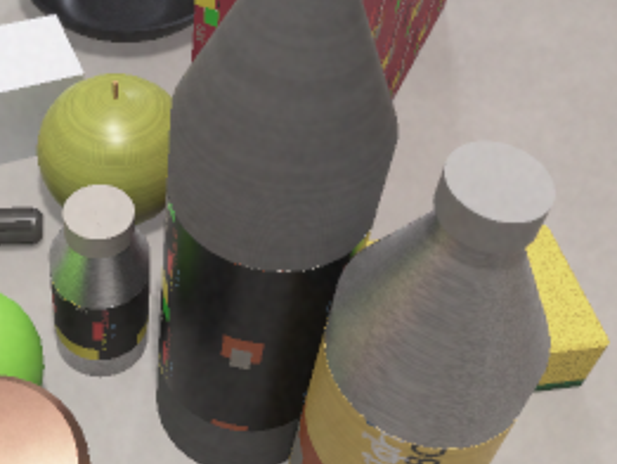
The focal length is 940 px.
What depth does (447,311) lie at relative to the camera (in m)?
0.279

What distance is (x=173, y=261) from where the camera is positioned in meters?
0.342

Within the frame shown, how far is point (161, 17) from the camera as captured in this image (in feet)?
2.028

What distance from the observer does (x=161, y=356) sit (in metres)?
0.402

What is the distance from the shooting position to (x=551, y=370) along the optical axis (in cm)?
46.6

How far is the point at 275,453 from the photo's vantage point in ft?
1.388

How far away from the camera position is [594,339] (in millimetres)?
458

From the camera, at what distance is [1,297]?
1.320 ft
